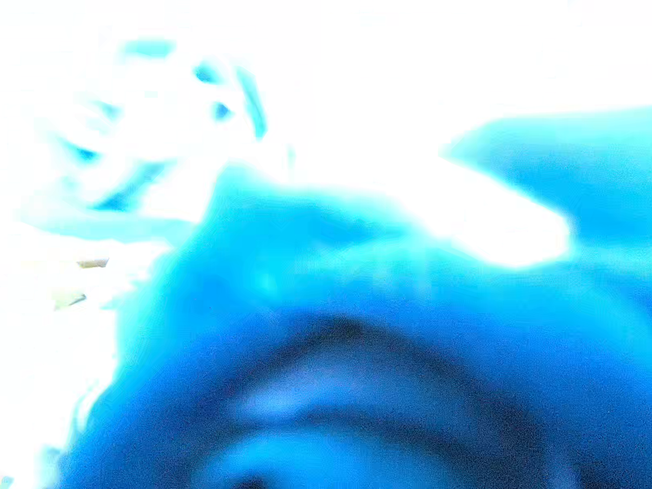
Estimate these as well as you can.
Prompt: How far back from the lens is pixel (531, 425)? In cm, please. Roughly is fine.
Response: approximately 6 cm

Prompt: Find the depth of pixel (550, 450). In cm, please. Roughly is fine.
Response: approximately 6 cm

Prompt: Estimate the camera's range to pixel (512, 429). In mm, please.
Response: approximately 65 mm

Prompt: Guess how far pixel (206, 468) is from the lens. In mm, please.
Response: approximately 75 mm

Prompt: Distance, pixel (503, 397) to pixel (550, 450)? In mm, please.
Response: approximately 15 mm

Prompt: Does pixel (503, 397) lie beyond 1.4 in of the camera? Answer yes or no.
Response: yes

